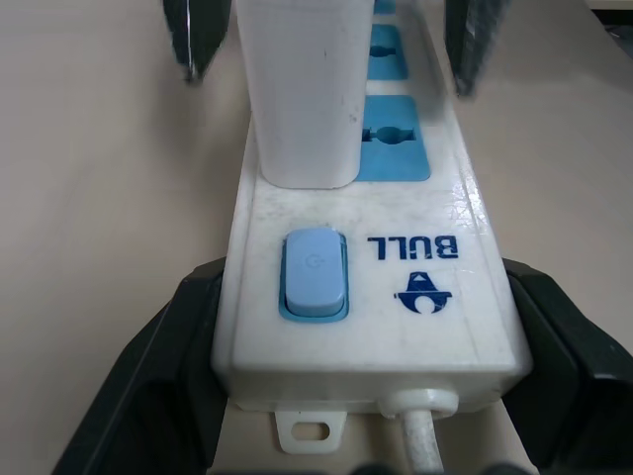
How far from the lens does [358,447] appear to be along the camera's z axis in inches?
3.38

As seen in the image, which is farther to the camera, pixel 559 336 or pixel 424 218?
pixel 424 218

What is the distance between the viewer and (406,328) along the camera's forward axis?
70 mm

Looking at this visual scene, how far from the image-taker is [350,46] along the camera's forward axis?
0.209 feet

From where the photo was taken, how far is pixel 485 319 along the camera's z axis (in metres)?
0.07

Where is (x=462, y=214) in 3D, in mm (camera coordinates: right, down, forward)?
(32, -5, 84)

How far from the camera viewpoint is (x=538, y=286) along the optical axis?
74mm

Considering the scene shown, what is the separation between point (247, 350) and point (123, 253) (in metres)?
0.06

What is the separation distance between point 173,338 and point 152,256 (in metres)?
0.05

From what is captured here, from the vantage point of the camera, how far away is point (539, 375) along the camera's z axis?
0.215 feet

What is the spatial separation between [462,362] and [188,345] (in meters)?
0.05

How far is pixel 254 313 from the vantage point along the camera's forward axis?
0.232ft

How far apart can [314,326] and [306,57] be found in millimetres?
46

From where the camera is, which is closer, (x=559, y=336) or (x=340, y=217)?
(x=559, y=336)

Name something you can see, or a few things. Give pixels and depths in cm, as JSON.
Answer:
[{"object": "rounded pale-blue switch", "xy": [314, 274], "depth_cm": 7.2}]

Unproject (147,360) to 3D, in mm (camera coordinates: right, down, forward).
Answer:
(-27, 19, 61)

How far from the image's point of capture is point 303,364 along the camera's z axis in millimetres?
66
